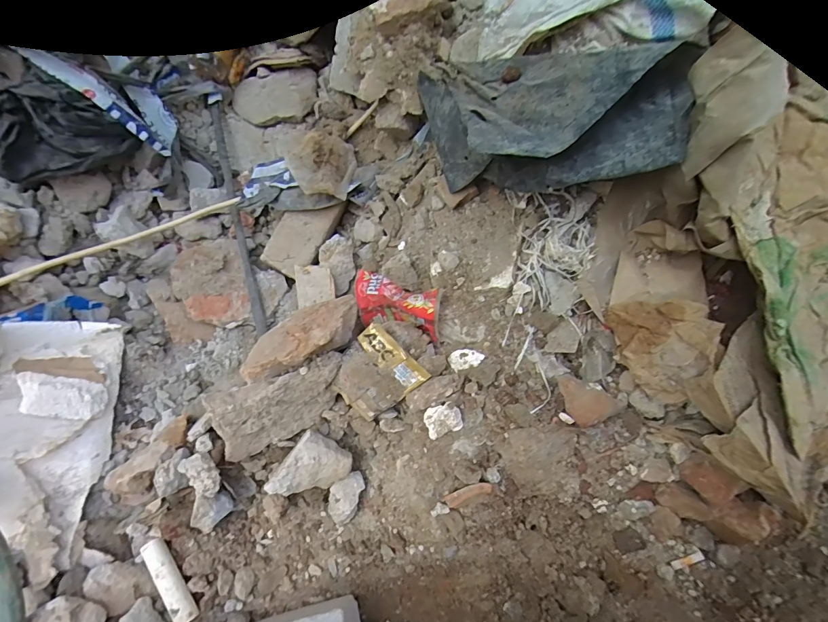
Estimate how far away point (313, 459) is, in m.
0.439
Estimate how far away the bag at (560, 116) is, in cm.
40.0
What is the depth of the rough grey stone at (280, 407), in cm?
47.0
